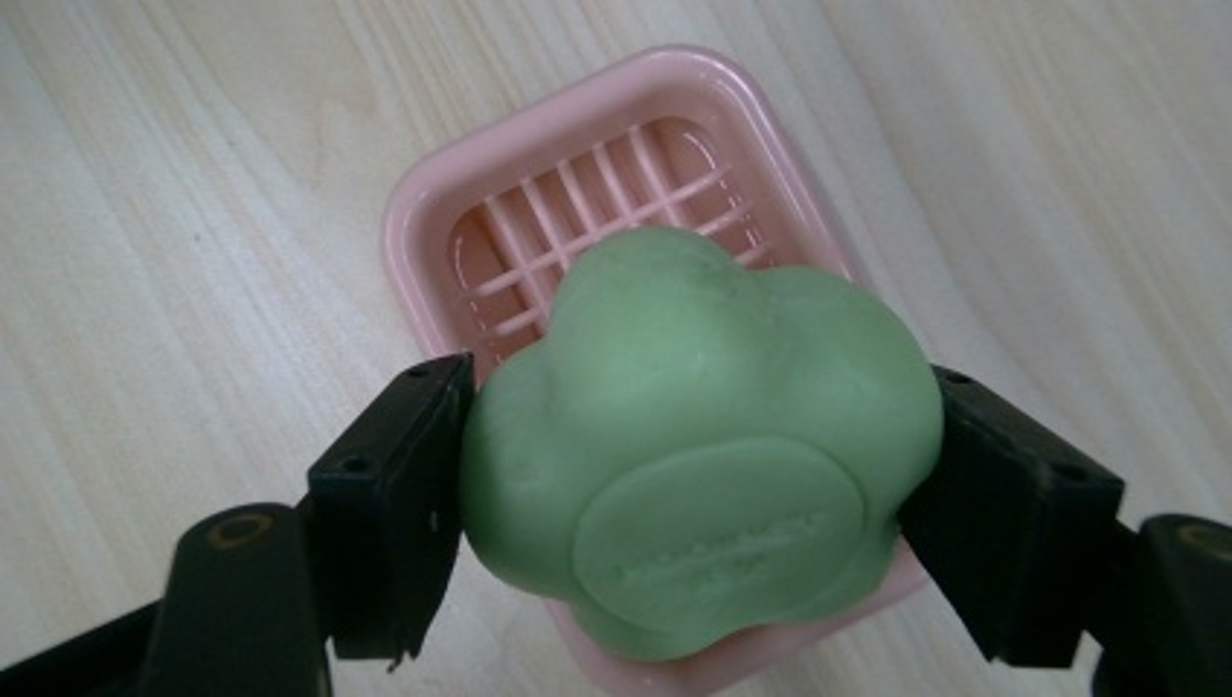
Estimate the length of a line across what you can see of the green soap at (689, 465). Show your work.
Real size ~ 5.3 cm
Endpoints: (610, 648), (774, 270)
Apparent size = sqrt((774 - 610)**2 + (648 - 270)**2) = 412 px
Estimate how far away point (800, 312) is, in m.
0.07
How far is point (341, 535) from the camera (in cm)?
6.5
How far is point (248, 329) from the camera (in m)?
0.16
